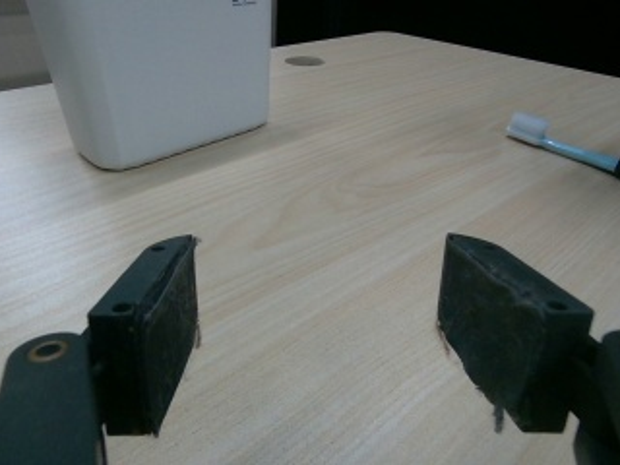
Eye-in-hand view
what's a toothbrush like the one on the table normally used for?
cleaning teeth
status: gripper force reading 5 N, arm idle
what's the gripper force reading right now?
the gripper force is reading 5 N.
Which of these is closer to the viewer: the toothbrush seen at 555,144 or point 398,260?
Point 398,260
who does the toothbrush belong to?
i can't tell who owns it from the photo.
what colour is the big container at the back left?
white
